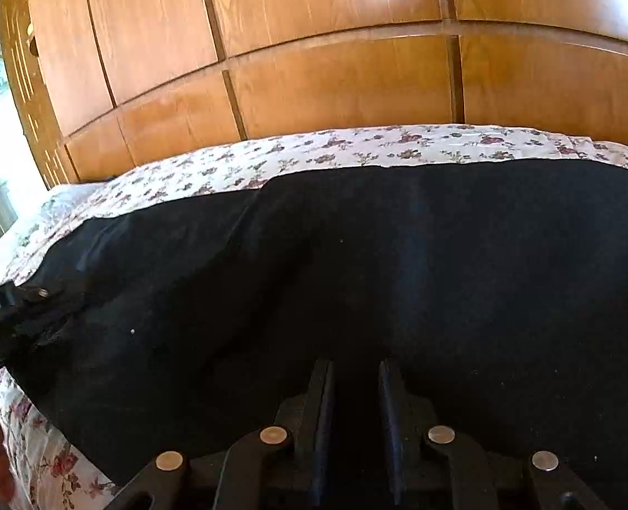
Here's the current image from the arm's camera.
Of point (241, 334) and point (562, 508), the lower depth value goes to point (562, 508).
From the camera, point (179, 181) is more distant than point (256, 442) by 410 mm.
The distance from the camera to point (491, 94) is 389 mm.
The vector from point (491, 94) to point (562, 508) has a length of 483 mm.
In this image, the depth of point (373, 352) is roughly 127 mm.
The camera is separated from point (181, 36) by 516 mm.
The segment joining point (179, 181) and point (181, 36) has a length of 308 mm.
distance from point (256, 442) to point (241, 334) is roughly 85 mm
